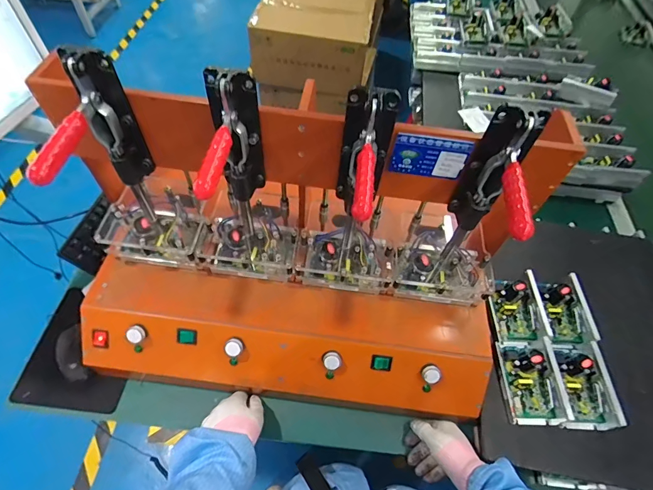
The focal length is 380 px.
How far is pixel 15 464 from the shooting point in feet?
3.985

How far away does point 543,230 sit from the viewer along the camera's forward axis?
30.58 inches

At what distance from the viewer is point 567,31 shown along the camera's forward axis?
3.611 ft

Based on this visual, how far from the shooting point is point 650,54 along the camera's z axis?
120.4cm

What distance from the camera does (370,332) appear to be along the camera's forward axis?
60.0cm

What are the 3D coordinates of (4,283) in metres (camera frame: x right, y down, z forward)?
(-1.214, 0.145, 1.412)

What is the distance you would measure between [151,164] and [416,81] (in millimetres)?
917

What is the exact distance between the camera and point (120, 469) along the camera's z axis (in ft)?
3.905

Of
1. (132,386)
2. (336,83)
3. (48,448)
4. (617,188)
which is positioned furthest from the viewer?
(336,83)

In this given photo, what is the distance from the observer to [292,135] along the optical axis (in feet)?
1.496

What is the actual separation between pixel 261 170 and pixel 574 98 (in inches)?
33.56

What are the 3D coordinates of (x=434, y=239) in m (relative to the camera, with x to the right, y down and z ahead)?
(0.184, -0.010, 0.636)

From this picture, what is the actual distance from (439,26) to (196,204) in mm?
1003

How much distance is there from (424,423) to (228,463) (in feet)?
1.014

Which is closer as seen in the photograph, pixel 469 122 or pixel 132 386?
pixel 132 386

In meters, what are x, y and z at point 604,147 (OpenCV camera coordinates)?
(0.617, -0.217, 0.833)

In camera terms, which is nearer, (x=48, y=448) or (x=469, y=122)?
(x=469, y=122)

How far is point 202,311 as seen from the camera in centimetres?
59.8

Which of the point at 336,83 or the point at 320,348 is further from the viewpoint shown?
the point at 336,83

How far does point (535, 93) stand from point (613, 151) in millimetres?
246

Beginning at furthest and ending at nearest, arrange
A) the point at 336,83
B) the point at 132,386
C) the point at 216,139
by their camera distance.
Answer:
the point at 336,83 > the point at 132,386 > the point at 216,139

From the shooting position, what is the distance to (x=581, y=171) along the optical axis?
32.42 inches

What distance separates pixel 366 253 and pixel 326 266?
0.070 meters
